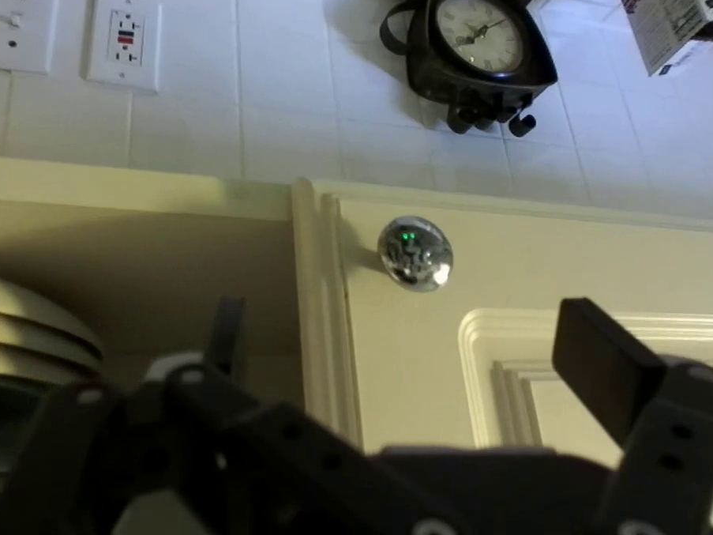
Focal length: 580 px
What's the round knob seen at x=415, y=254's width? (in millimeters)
approximately 29 millimeters
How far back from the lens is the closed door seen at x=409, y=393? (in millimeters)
approximately 210 millimeters
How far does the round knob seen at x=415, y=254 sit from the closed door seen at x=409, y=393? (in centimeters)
approximately 5.1 centimeters
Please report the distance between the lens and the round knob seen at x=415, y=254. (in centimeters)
approximately 21.7 centimeters
